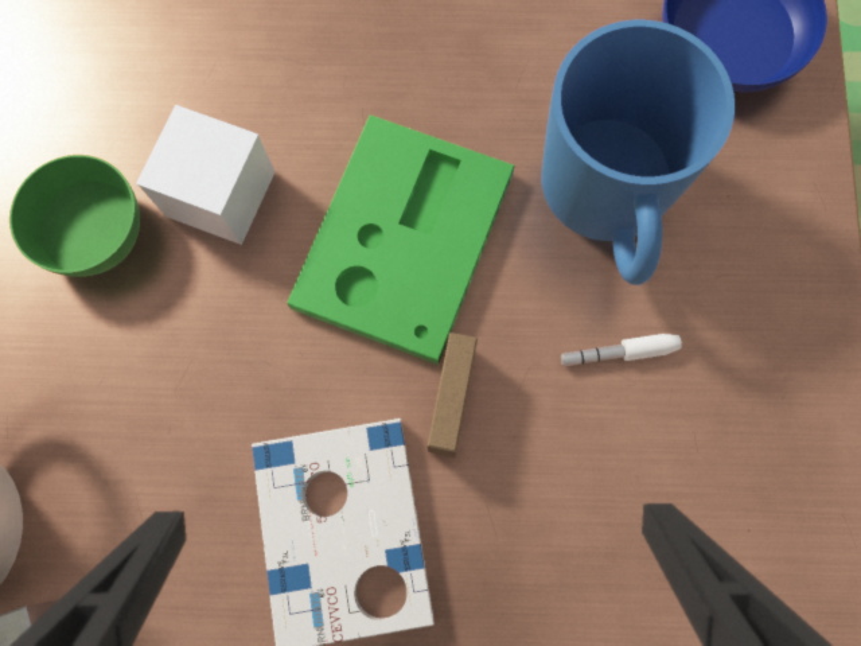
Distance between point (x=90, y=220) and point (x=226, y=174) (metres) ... 0.08
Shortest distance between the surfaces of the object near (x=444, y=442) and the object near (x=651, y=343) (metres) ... 0.04
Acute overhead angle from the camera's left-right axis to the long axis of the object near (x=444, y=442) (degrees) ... 79
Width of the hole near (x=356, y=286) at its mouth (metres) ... 0.02
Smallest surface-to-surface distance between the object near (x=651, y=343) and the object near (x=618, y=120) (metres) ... 0.03
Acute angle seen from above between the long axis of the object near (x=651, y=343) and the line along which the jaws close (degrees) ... 8
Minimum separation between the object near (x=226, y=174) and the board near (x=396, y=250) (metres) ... 0.04
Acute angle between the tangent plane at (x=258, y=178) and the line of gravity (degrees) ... 0
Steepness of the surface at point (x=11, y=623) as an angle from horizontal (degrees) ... 0
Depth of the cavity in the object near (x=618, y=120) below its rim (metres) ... 0.08
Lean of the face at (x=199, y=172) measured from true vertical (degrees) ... 90
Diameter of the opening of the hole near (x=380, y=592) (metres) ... 0.02
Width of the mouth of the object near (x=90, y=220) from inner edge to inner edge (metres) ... 0.06
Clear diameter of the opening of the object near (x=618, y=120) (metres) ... 0.07
